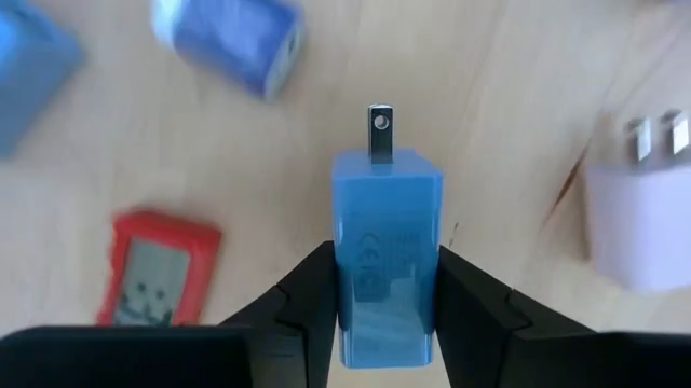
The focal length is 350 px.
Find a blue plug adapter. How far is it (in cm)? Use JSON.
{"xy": [385, 264], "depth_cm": 8.8}
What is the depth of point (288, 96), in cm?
13.1
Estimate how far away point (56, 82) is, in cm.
12.0
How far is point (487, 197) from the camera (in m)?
0.14
